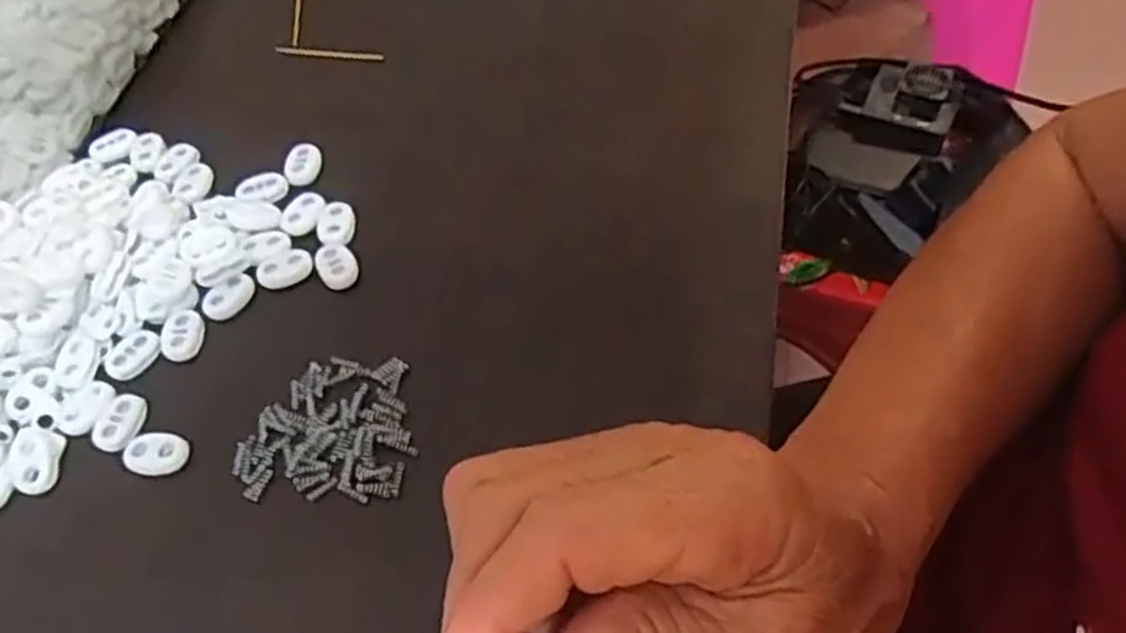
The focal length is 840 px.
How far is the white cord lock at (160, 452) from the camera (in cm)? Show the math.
Edges: (121, 455), (189, 455)
True span ≈ 2.4 cm
Span in pixels = 189 - 121 = 68 px
Distance from the camera = focal length · true span / span in pixels = 840 · 2.4 / 68 = 29.6 cm
